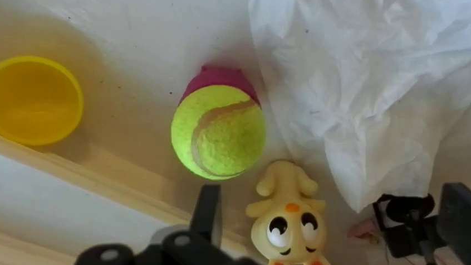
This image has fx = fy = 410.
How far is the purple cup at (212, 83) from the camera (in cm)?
28.6
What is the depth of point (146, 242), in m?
0.324
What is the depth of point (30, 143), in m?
0.273
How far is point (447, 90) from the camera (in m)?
0.318
